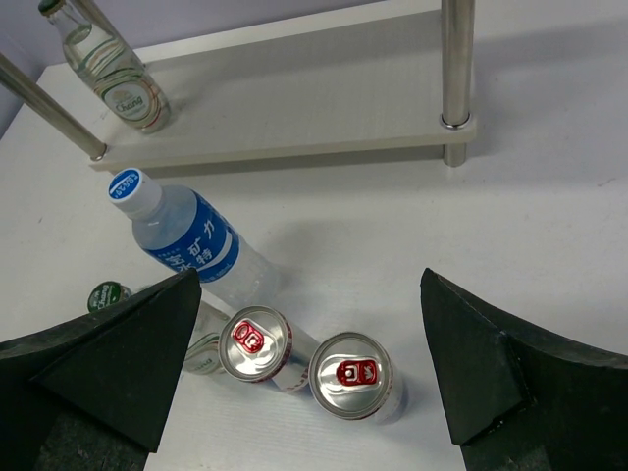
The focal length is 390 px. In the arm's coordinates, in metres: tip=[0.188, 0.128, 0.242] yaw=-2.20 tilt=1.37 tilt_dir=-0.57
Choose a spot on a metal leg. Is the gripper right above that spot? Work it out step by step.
Metal leg: at (454, 83)
Going straight down, the gripper lands at: (365, 342)
Error right in the picture ≈ 0.088 m
Error up in the picture ≈ 0.222 m
Picture right, in the arm's axes = (cos(yaw), sin(yaw)) = (cos(-2.20), sin(-2.20)) = (-0.589, -0.808)
Picture up, in the arm's axes = (-sin(yaw), cos(yaw)) = (0.808, -0.589)
Move = error right · picture right + error up · picture up = 0.088 · (-0.589, -0.808) + 0.222 · (0.808, -0.589) = (0.128, -0.202) m
Goal = tip + move = (0.188, 0.128) + (0.128, -0.202) = (0.316, -0.074) m
Length of the move = √(0.128² + (-0.202)²) = 0.239 m
Lined up (within 0.02 m)? 0.239 ≥ 0.02, so no
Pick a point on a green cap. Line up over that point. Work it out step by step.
Green cap: at (108, 293)
Going straight down, the gripper lands at: (365, 342)
Error right in the picture ≈ -0.175 m
Error up in the picture ≈ 0.035 m
Picture right, in the arm's axes = (cos(yaw), sin(yaw)) = (cos(-2.20), sin(-2.20)) = (-0.589, -0.808)
Picture up, in the arm's axes = (-sin(yaw), cos(yaw)) = (0.808, -0.589)
Move = error right · picture right + error up · picture up = -0.175 · (-0.589, -0.808) + 0.035 · (0.808, -0.589) = (0.131, 0.121) m
Goal = tip + move = (0.188, 0.128) + (0.131, 0.121) = (0.319, 0.249) m
Length of the move = √(0.131² + 0.121²) = 0.178 m
Lined up before the move (within 0.02 m)? 0.178 ≥ 0.02, so no
